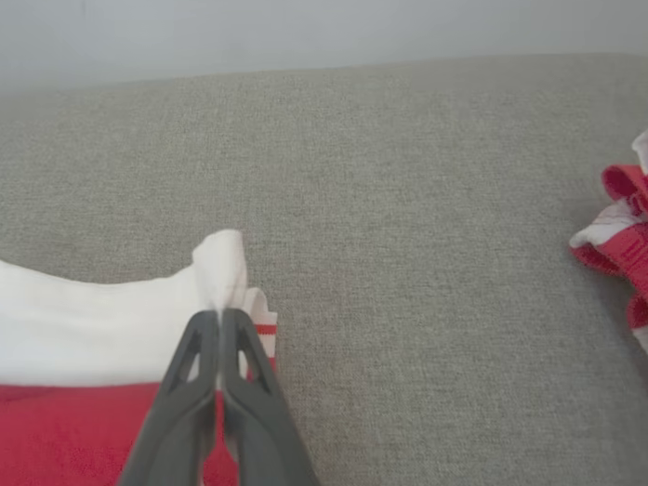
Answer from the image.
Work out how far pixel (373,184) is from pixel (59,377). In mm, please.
~175 millimetres
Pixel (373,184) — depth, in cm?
~24.9 centimetres
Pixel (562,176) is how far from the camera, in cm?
~26.5 centimetres
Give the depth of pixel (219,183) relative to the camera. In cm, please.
~24.4 centimetres
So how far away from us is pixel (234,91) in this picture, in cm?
~31.5 centimetres
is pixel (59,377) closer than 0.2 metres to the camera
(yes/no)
Yes
